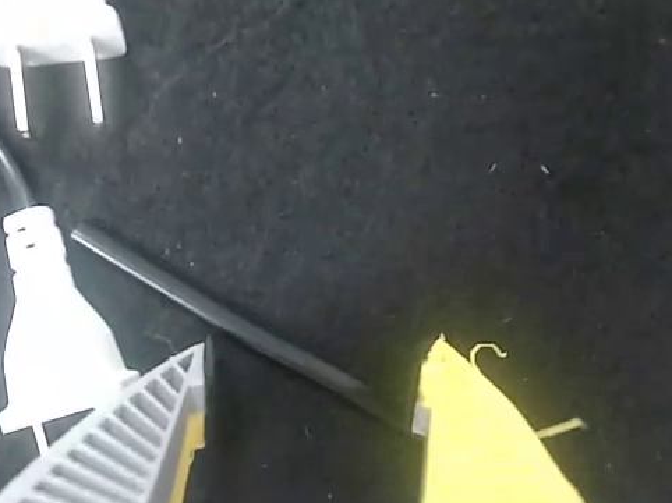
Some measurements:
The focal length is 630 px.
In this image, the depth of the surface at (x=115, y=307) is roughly 0.119 m.
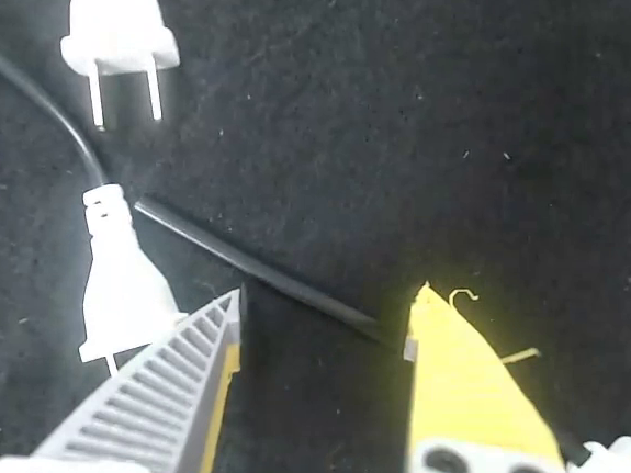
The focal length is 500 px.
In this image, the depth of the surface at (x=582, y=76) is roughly 0.132 m.
